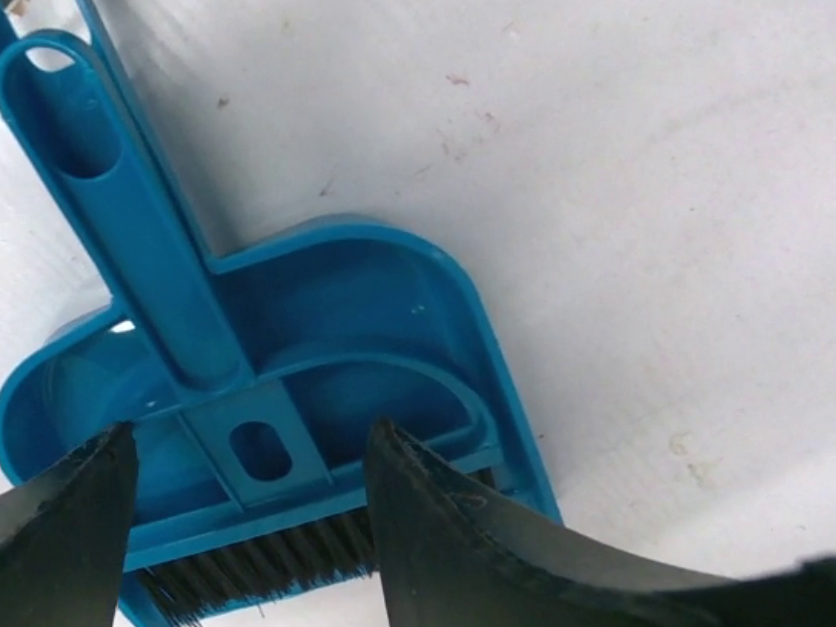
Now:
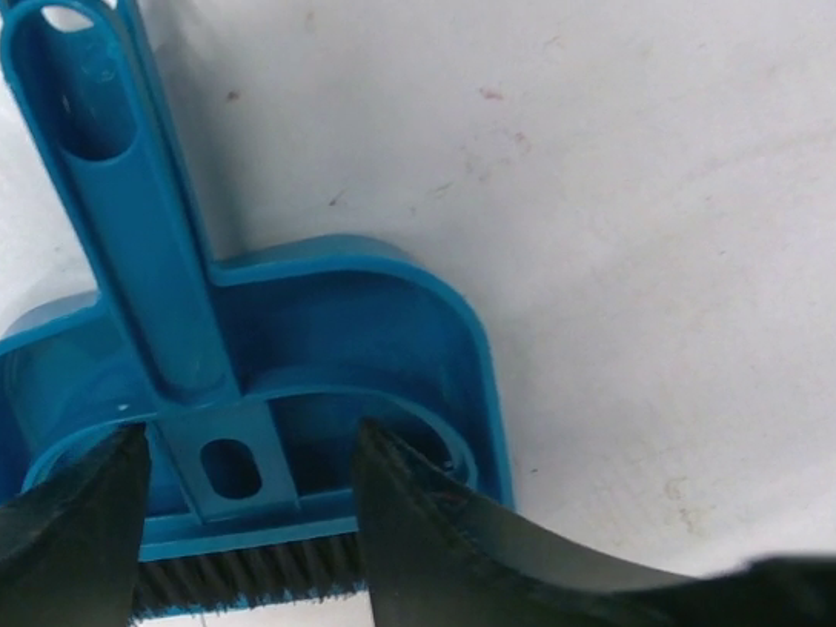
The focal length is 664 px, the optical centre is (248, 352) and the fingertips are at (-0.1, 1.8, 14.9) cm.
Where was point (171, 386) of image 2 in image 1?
[189, 376]
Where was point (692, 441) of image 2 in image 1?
[690, 395]
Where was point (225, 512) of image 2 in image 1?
[263, 495]
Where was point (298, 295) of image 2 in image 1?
[295, 274]
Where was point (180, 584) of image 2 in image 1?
[233, 575]
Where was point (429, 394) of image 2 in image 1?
[438, 357]
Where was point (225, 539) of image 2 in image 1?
[266, 521]
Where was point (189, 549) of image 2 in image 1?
[234, 536]
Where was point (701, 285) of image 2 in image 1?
[678, 241]
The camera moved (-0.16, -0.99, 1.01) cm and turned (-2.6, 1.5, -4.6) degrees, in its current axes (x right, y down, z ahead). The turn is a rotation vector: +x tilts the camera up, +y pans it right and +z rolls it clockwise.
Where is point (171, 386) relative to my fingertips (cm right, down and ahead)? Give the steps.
Match in image 1: (189, 376)
Lens distortion: small
With the camera's turn undone = (189, 376) rotated by (2.6, -1.5, 4.6) degrees = (171, 340)
Shift in y = 340 - 386 = -46 px
Pixels from centre = 340 - 352 = -12 px
Depth = (focal length * move down - pixels from centre * move ahead) / shift = (664 * (-0.99) - (-12) * 1.01) / (-46) = (-657.36 - (-12.12)) / (-46) = -645.24 / (-46) = 14.0 cm
Right of the camera = (x - centre x) * depth / focal length = (171 - 248) * 14.0 / 664 = -1.6 cm
Down from the camera = (y - centre y) * depth / focal length = (386 - 352) * 14.0 / 664 = 0.7 cm
From the fingertips = (right, down, depth) - fingertips = (-1.6, 0.7, 14.0) - (-0.1, 1.8, 14.9) = (-1.5, -1.1, -0.9) cm
Between the fingers? maybe
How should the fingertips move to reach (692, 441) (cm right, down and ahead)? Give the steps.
Match in image 1: (690, 395)
Lens distortion: small
With the camera's turn undone = (690, 395) rotated by (2.6, -1.5, 4.6) degrees = (661, 398)
Shift in y = 398 - 441 = -43 px
Pixels from centre = 398 - 352 = 46 px
Depth = (focal length * move down - pixels from centre * move ahead) / shift = (664 * (-0.99) - 46 * 1.01) / (-43) = (-657.36 - 46.46) / (-43) = -703.82 / (-43) = 16.4 cm
Right of the camera ≈ 11.1 cm
Down from the camera ≈ 2.3 cm
From the fingertips = (right, down, depth) - fingertips = (11.1, 2.3, 16.4) - (-0.1, 1.8, 14.9) = (11.2, 0.5, 1.5) cm
Between the fingers? no
